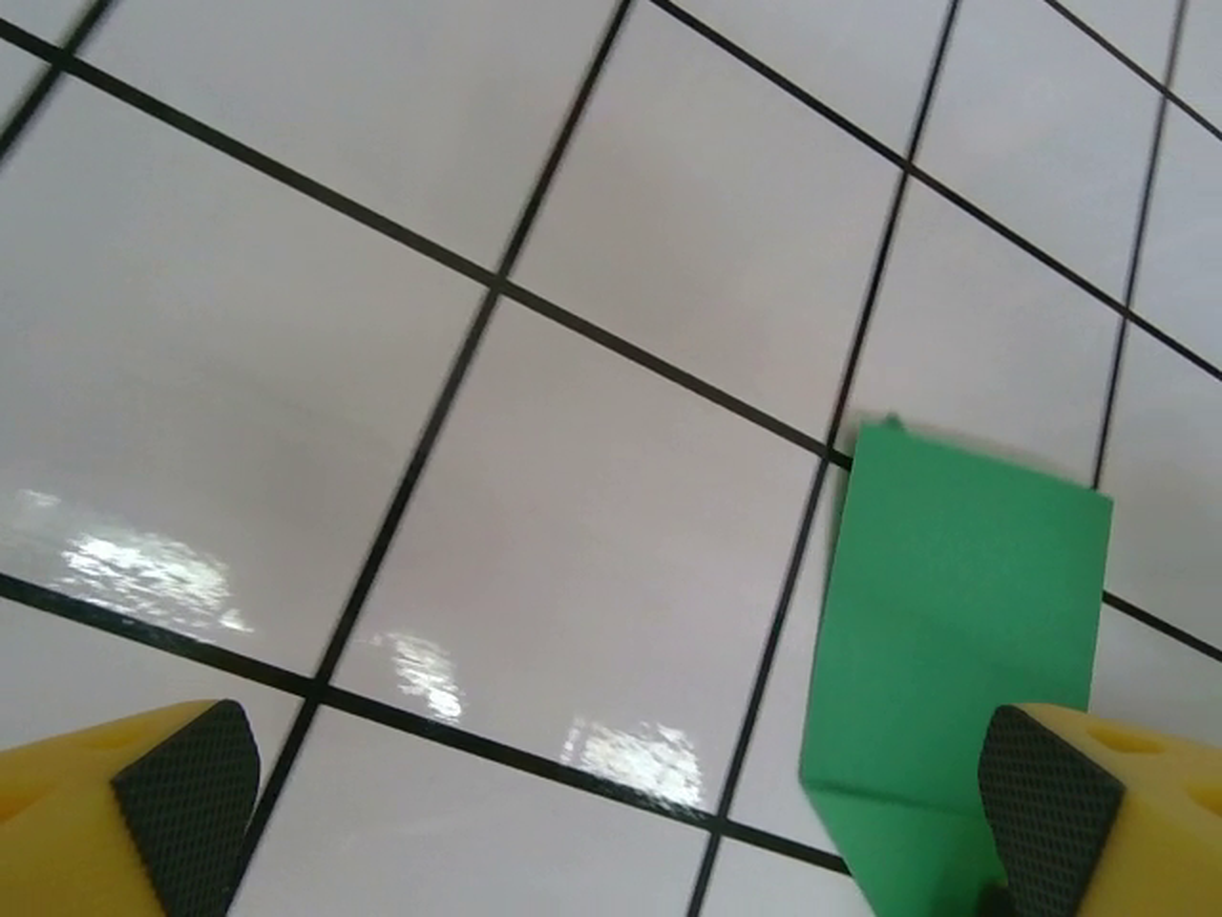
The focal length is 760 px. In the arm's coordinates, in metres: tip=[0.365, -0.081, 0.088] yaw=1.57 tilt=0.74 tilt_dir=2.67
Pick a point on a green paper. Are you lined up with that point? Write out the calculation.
Green paper: pixel (965, 587)
Where the gripper would land, going straight down: (478, 678)
Gap right in the picture ≈ 0.141 m
Gap up in the picture ≈ 0.021 m
Picture right, in the arm's axes = (cos(yaw), sin(yaw)) = (cos(1.57), sin(1.57)) = (0.001, 1.000)
Picture up, in the arm's axes = (-sin(yaw), cos(yaw)) = (-1.000, 0.001)
Move = gap right × picture right + gap up × picture up = 0.141 × (0.001, 1.000) + 0.021 × (-1.000, 0.001) = (-0.021, 0.141) m
New position = tip + move = (0.365, -0.081) + (-0.021, 0.141) = (0.344, 0.060) m
Length of the move = √((-0.021)² + 0.141²) = 0.143 m
Lined up (within 0.02 m)? 0.143 ≥ 0.02, so no
